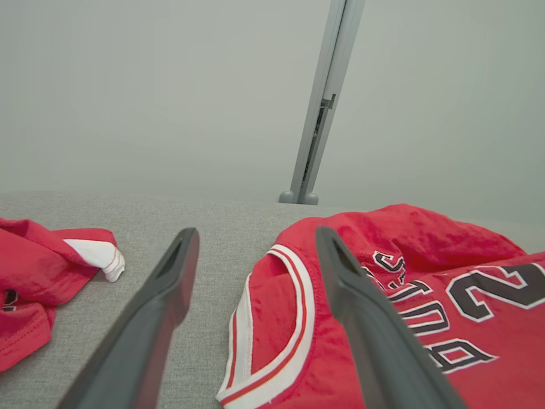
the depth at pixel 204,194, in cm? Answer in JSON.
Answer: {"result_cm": 77.4}
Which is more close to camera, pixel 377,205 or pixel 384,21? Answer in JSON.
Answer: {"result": "pixel 384,21"}
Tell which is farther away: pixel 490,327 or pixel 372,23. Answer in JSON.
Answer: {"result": "pixel 372,23"}
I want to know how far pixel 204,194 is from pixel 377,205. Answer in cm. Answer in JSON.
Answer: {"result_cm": 48.9}
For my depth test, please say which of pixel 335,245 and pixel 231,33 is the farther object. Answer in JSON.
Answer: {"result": "pixel 231,33"}
